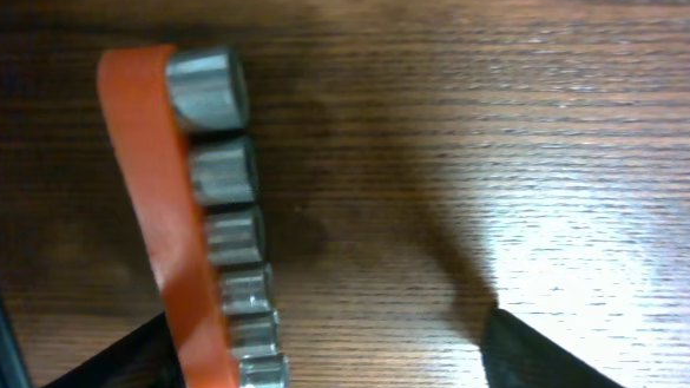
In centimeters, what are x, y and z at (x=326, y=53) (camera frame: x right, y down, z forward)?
(-0.4, -2.9, 7.8)

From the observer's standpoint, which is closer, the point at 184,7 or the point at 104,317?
the point at 184,7

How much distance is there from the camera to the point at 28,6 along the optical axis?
0.076 m

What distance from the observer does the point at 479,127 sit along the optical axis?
0.273 ft

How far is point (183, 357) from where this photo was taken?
7.9cm

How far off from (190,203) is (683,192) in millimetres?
106

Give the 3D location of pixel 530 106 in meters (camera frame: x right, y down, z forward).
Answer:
(0.039, -0.019, 0.081)

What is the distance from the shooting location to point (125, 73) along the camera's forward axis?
6.3cm

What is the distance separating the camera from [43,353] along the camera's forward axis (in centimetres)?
10.5

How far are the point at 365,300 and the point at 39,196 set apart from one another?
0.083 m

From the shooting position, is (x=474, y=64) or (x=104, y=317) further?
(x=104, y=317)

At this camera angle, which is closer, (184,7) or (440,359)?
(184,7)

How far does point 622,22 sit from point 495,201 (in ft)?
0.140

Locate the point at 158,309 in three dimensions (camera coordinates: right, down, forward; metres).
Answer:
(-0.049, 0.030, 0.100)

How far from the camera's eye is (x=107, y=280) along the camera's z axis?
9.7 cm

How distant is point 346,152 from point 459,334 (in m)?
0.056

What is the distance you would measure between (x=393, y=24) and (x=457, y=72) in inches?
0.65

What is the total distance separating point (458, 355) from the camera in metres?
0.103

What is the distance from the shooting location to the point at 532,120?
0.082 metres

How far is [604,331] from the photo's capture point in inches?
3.91

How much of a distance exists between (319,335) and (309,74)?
0.216ft
